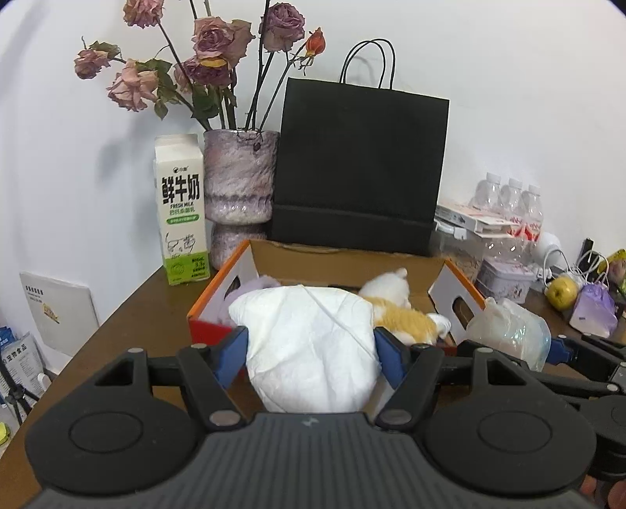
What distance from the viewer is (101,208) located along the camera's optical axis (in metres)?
0.565

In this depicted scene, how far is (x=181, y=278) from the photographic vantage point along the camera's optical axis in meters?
0.438

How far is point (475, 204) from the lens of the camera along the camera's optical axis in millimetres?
520

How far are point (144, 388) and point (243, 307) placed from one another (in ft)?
0.294

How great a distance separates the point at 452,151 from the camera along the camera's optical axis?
498 mm

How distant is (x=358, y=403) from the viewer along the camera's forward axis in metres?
0.120

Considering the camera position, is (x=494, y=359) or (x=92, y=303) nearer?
(x=494, y=359)

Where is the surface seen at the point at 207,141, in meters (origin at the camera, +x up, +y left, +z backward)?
(0.184, 0.159, -0.403)

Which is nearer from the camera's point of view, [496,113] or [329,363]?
[329,363]

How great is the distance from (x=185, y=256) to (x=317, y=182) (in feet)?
0.770

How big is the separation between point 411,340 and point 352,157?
0.280m

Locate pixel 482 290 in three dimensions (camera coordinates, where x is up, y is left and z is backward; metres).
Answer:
(-0.056, -0.325, -0.483)

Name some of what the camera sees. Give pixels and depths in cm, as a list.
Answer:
- orange-and-white plush toy [400, 313]: 28.0 cm
- milk carton [181, 207]: 39.9 cm
- black paper bag [360, 164]: 41.5 cm
- crumpled white cloth [308, 344]: 13.7 cm
- red cardboard box [213, 303]: 30.0 cm

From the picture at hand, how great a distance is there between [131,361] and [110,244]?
0.685 meters

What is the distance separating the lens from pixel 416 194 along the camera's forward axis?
0.420 metres

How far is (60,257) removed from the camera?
2.040ft

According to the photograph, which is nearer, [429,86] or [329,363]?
[329,363]

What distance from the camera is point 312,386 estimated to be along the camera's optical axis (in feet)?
0.403
